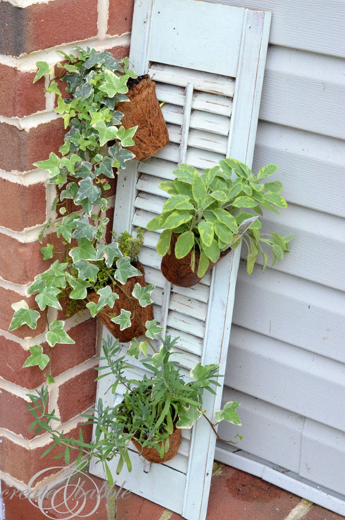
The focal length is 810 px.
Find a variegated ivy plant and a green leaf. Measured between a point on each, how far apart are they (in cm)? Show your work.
Variegated ivy plant: pixel (87, 201), depth ≈ 102.3 cm
Green leaf: pixel (199, 190), depth ≈ 97.8 cm
Gap across the image ≈ 14.0 cm
Depth gap = 102.3 - 97.8 = 4.5 cm
Total distance = sqrt(gap across the image^2 + depth gap^2) = sqrt(14.0^2 + 4.5^2) = 14.7 cm
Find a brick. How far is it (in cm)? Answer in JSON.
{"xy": [77, 394], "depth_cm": 119.1}
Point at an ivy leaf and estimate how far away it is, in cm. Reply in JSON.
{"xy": [23, 316], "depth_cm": 103.2}
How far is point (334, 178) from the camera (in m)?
1.04
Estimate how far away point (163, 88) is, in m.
1.07
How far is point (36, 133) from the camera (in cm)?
98.2
